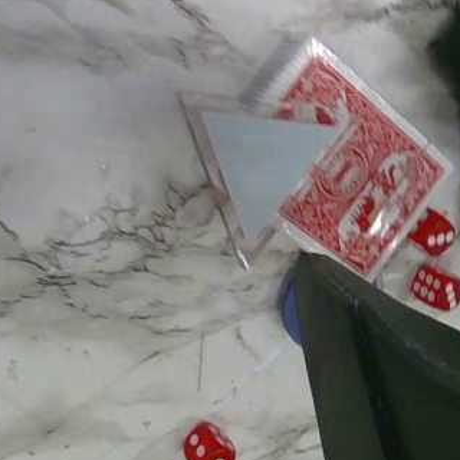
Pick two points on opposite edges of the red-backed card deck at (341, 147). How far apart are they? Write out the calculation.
Actual span ≈ 5.9 cm
Opposite edges: (280, 213), (384, 101)
Span in pixels = √((384 − 280)² + (213 − 101)²) = 153 px
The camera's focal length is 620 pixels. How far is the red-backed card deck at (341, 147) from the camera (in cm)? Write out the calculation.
Distance = focal length × actual span / span in pixels = 620 × 5.9 / 153 = 23.9 cm
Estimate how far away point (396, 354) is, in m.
0.09
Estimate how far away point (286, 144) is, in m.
0.22
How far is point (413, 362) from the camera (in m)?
0.08
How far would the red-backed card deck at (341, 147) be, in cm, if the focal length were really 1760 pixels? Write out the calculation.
Distance = focal length × actual span / span in pixels = 1760 × 5.9 / 153 = 67.9 cm
